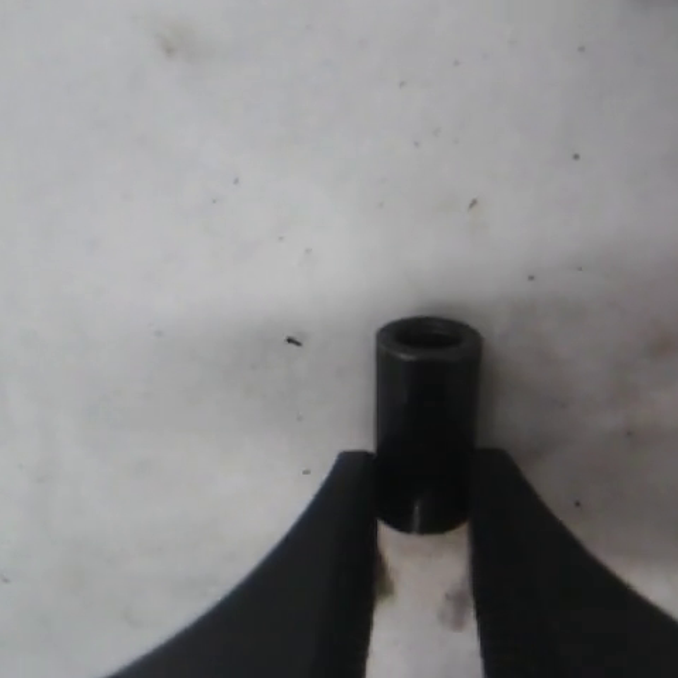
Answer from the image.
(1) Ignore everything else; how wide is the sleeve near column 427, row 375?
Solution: 17 millimetres or so.
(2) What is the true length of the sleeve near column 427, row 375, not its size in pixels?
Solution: Around 36 millimetres, longest side.
